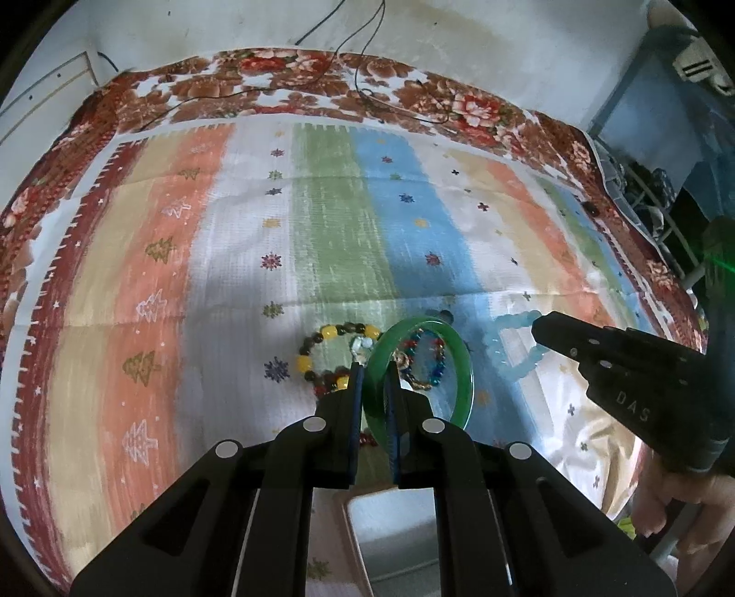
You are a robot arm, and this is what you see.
- dist pixel x=423, y=423 to pixel x=388, y=345, in centimeters? Tell me briefly.
- ~5 centimeters
- From the camera, how far is pixel x=423, y=423, in centimeters? Tell me briefly.
- Roughly 8 centimeters from the viewpoint.
- Estimate the real-world distance between pixel x=592, y=267 and pixel x=392, y=318. Answer in centimeters. Tell me briefly.
- About 50 centimeters.
- Distance from pixel x=296, y=112 to pixel x=158, y=216, in centimeters? Tell me briefly.
- About 37 centimeters.
